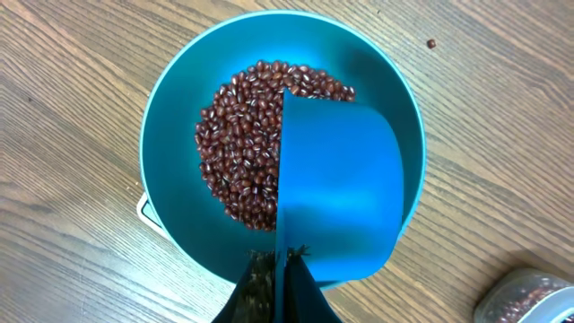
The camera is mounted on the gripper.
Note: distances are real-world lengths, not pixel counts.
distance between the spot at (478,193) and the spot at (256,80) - 220 mm.
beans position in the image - (239,153)
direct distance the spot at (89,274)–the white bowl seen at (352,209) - No white bowl in this image.
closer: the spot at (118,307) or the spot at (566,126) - The spot at (566,126).
